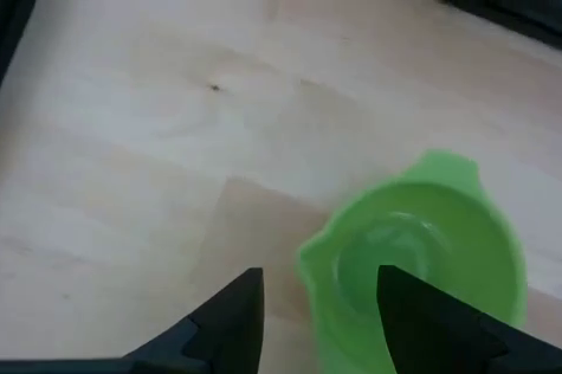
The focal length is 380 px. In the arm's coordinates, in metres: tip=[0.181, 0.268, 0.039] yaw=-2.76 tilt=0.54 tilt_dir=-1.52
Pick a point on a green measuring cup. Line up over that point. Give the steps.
Green measuring cup: pixel (425, 225)
Where the gripper would land: (306, 282)
Offset right in the picture ≈ 0.037 m
Offset up in the picture ≈ 0.019 m
Picture right, in the arm's axes = (cos(yaw), sin(yaw)) = (cos(-2.76), sin(-2.76)) = (-0.928, -0.372)
Picture up, in the arm's axes = (-sin(yaw), cos(yaw)) = (0.372, -0.928)
Move = offset right · picture right + offset up · picture up = 0.037 · (-0.928, -0.372) + 0.019 · (0.372, -0.928) = (-0.027, -0.031) m
Target = tip + move = (0.181, 0.268) + (-0.027, -0.031) = (0.154, 0.237) m
Length of the move = √((-0.027)² + (-0.031)²) = 0.041 m
Lined up to begin with (within 0.02 m)? 0.041 ≥ 0.02, so no
